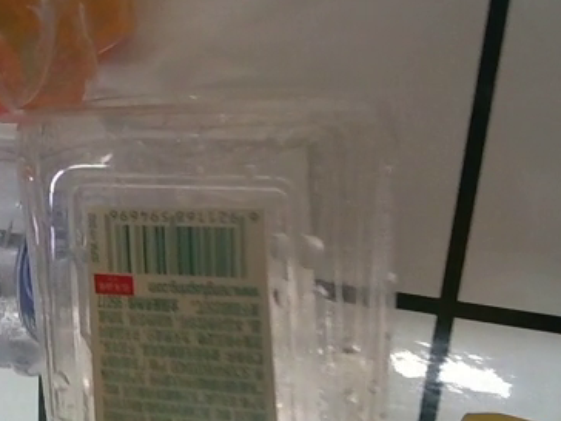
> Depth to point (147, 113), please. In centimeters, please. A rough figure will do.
14
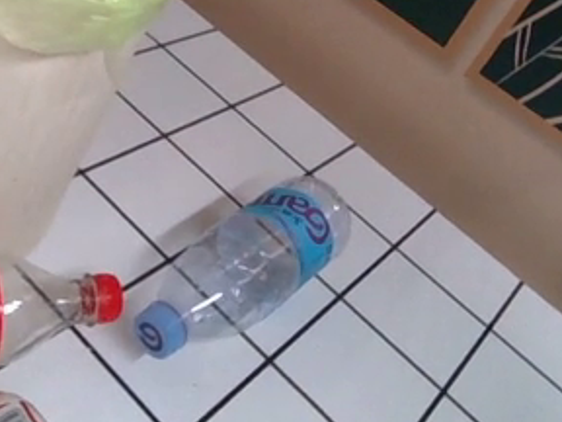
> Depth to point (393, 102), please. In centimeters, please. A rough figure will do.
83
